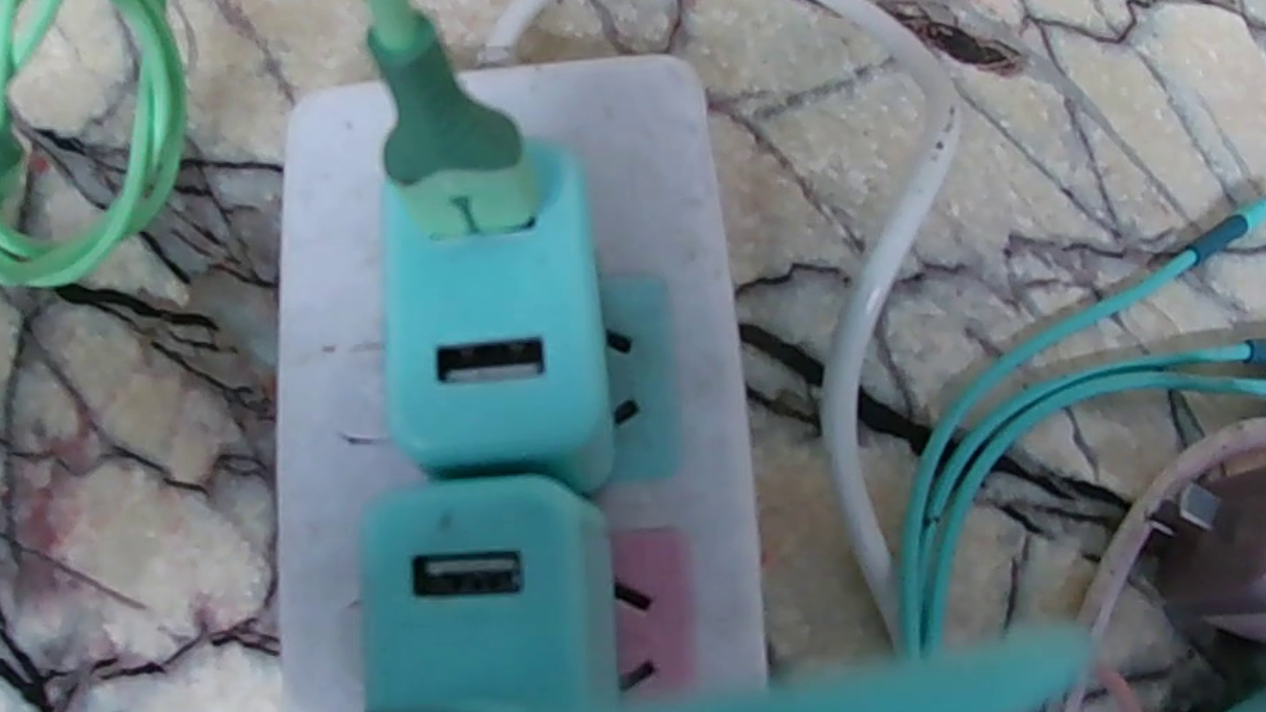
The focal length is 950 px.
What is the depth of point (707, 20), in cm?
20.7
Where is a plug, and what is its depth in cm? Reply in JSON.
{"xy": [496, 323], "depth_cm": 10.8}
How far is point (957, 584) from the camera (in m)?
0.16
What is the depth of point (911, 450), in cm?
16.9
